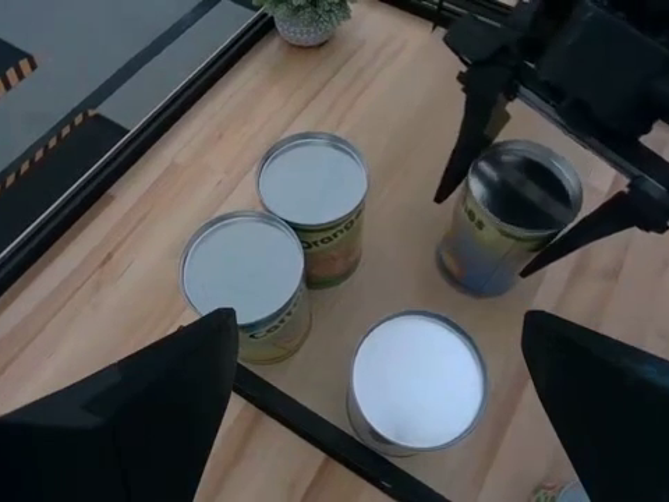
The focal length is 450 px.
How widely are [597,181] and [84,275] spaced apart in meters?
0.611

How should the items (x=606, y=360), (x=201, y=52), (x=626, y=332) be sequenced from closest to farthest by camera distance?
1. (x=606, y=360)
2. (x=626, y=332)
3. (x=201, y=52)

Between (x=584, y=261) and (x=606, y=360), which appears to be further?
(x=584, y=261)

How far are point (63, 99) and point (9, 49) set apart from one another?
366mm

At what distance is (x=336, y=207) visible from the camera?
0.864 feet

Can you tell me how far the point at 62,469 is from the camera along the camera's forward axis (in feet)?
0.161

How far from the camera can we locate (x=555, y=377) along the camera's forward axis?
0.301ft

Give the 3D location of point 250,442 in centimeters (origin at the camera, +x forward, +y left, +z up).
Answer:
(43.0, 8.0, -18.3)

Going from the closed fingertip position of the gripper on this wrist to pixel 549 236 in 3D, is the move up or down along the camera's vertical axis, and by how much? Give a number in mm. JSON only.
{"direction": "up", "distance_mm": 29}

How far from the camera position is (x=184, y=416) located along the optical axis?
7.8cm

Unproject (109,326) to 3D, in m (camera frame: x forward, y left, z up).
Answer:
(0.480, 0.237, -0.080)

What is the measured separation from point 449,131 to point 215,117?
0.337 metres

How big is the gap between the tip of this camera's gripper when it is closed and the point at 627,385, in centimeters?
5.1

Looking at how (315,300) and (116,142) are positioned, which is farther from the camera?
(116,142)

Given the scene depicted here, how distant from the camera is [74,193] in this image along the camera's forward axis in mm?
531

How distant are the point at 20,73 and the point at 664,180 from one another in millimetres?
2225

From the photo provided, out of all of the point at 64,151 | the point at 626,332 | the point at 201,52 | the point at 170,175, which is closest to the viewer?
the point at 626,332

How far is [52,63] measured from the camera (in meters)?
1.843

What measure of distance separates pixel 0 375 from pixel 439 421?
1.512 feet

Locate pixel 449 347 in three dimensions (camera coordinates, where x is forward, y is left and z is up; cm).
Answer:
(22.6, -5.8, -4.9)

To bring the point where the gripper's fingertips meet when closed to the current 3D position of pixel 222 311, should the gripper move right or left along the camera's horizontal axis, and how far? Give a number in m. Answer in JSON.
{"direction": "left", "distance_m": 0.039}

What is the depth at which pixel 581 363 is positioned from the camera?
0.083m

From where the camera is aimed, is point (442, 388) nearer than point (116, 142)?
Yes

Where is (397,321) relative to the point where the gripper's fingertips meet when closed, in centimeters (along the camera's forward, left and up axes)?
(12.3, -2.0, -1.6)

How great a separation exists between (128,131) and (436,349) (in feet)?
1.663

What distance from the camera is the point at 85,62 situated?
72.72 inches

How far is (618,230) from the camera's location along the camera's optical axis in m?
0.237
